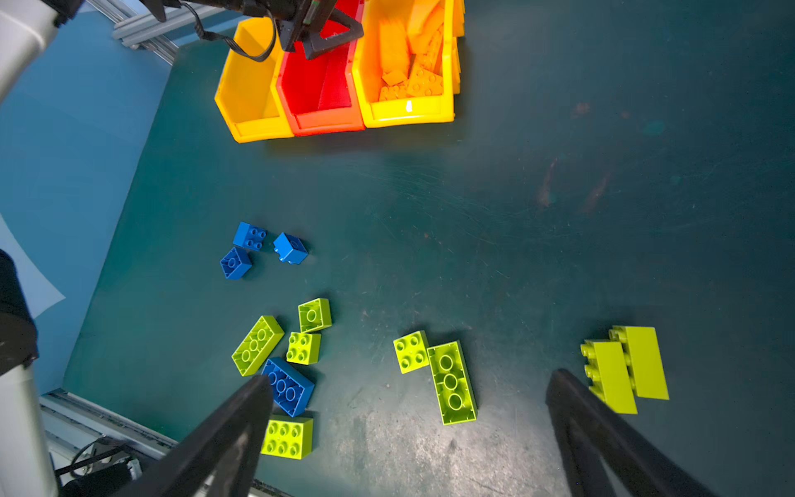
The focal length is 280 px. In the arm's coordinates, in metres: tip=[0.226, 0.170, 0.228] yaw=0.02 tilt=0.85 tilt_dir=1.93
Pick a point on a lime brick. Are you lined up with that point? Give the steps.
Lime brick: pixel (448, 366)
Going straight down, the gripper lands at: (469, 348)
Error right in the picture ~ -0.019 m
Error up in the picture ~ -0.015 m
Picture right, in the arm's axes = (cos(yaw), sin(yaw)) = (cos(0.02), sin(0.02)) = (1.000, 0.020)
Picture up, in the arm's axes = (-sin(yaw), cos(yaw)) = (-0.020, 1.000)
Move = error right * picture right + error up * picture up = -0.019 * (1.000, 0.020) + (-0.015) * (-0.020, 1.000) = (-0.019, -0.015) m
New position = tip + move = (0.226, 0.170) + (-0.019, -0.015) = (0.207, 0.155) m
Length of the move = sqrt((-0.019)**2 + (-0.015)**2) = 0.024 m
Lined up (within 0.02 m)? 0.024 >= 0.02, so no
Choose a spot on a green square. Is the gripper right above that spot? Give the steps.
Green square: pixel (412, 344)
Going straight down, the gripper lands at: (469, 348)
Error right in the picture ~ -0.055 m
Error up in the picture ~ 0.005 m
Picture right, in the arm's axes = (cos(yaw), sin(yaw)) = (cos(0.02), sin(0.02)) = (1.000, 0.020)
Picture up, in the arm's axes = (-sin(yaw), cos(yaw)) = (-0.020, 1.000)
Move = error right * picture right + error up * picture up = -0.055 * (1.000, 0.020) + 0.005 * (-0.020, 1.000) = (-0.055, 0.004) m
New position = tip + move = (0.226, 0.170) + (-0.055, 0.004) = (0.171, 0.174) m
Length of the move = sqrt((-0.055)**2 + 0.004**2) = 0.055 m
Lined up (within 0.02 m)? 0.055 >= 0.02, so no
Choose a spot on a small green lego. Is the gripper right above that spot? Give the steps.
Small green lego: pixel (266, 334)
Going straight down, the gripper lands at: (469, 348)
Error right in the picture ~ -0.248 m
Error up in the picture ~ 0.014 m
Picture right, in the arm's axes = (cos(yaw), sin(yaw)) = (cos(0.02), sin(0.02)) = (1.000, 0.020)
Picture up, in the arm's axes = (-sin(yaw), cos(yaw)) = (-0.020, 1.000)
Move = error right * picture right + error up * picture up = -0.248 * (1.000, 0.020) + 0.014 * (-0.020, 1.000) = (-0.248, 0.009) m
New position = tip + move = (0.226, 0.170) + (-0.248, 0.009) = (-0.022, 0.179) m
Length of the move = sqrt((-0.248)**2 + 0.009**2) = 0.248 m
Lined up (within 0.02 m)? 0.248 >= 0.02, so no
